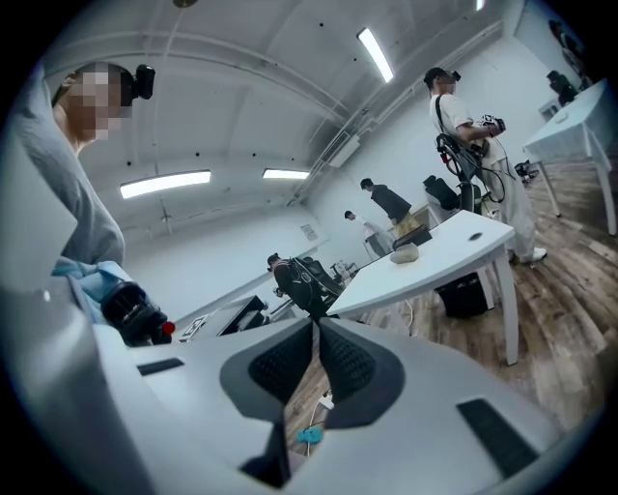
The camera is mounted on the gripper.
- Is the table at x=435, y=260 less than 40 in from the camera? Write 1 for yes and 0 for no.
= 1
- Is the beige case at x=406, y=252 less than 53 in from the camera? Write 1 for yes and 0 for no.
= 1
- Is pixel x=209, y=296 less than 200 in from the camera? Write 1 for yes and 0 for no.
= 1
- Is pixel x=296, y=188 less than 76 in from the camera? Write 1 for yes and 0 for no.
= 0
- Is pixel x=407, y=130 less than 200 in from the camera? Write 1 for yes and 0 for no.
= 1
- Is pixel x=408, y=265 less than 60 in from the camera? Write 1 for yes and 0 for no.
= 1
